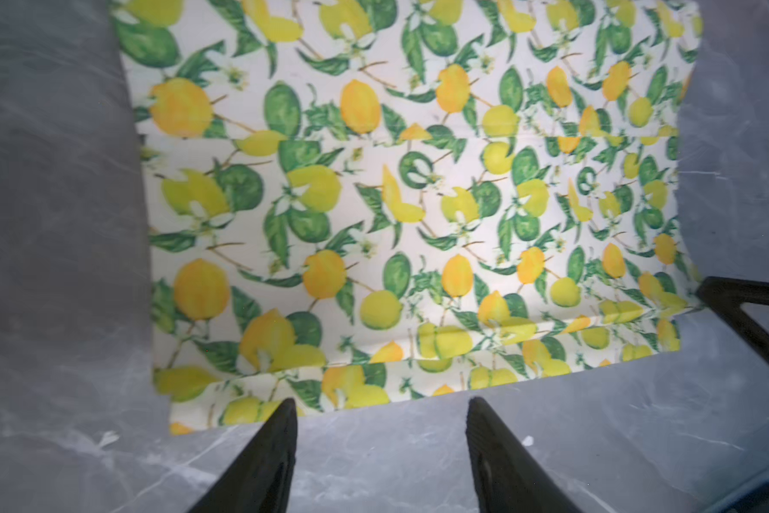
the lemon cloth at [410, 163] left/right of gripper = right
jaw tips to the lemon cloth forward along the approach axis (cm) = 10
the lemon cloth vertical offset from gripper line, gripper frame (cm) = up by 6
